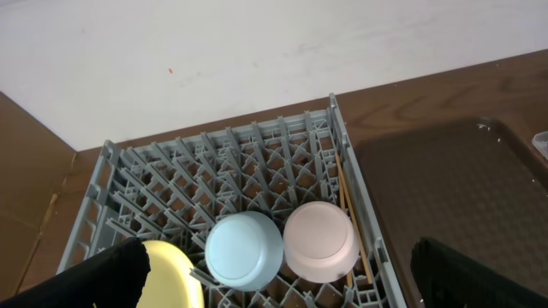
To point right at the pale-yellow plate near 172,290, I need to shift 14.9 cm to the left and 28.0 cm down.
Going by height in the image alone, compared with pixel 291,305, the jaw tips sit higher.
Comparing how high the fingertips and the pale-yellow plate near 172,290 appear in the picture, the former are higher.
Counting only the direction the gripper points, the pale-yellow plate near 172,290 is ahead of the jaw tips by 20.1 cm.
